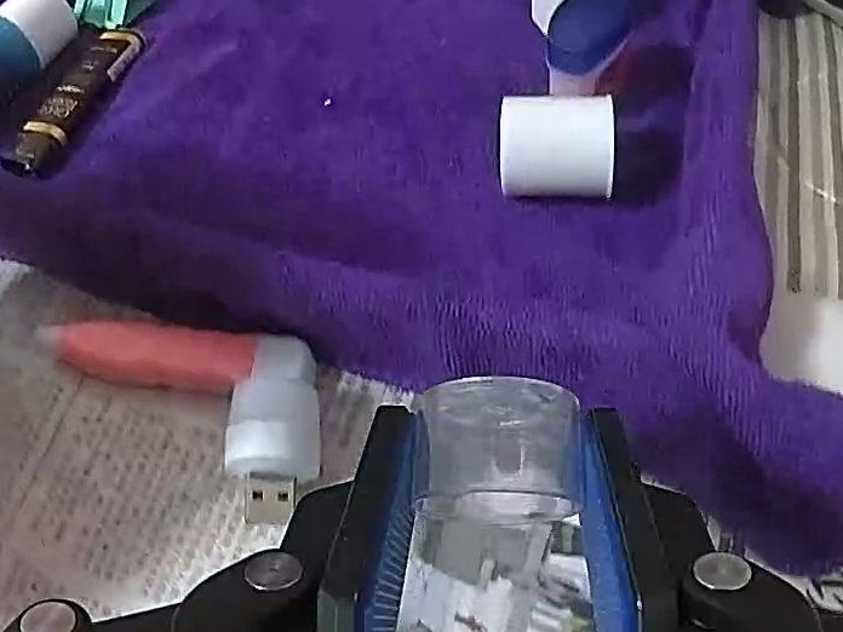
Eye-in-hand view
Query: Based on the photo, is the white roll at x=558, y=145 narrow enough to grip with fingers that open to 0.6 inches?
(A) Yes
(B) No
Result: (B) No
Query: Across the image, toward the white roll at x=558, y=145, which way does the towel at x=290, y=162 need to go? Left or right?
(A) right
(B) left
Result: (A) right
